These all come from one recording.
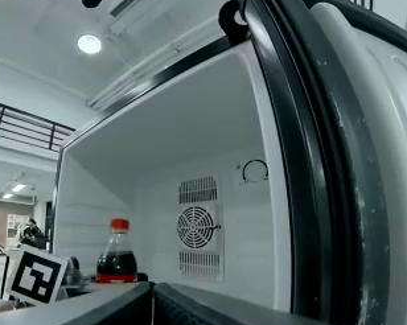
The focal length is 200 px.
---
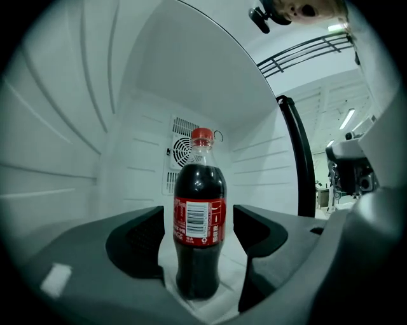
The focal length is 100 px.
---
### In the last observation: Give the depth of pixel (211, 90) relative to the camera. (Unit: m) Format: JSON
{"answer_m": 0.205}

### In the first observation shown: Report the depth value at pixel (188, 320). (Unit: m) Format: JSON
{"answer_m": 0.056}

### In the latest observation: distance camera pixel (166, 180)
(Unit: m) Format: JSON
{"answer_m": 0.206}

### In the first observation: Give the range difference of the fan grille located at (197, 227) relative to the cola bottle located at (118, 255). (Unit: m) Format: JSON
{"answer_m": 0.136}

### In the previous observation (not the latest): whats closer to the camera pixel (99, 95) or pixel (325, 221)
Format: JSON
{"answer": "pixel (325, 221)"}

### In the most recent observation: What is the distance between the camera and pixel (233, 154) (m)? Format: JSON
{"answer_m": 0.342}

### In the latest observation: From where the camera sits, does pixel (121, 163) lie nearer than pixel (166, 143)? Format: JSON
{"answer": true}

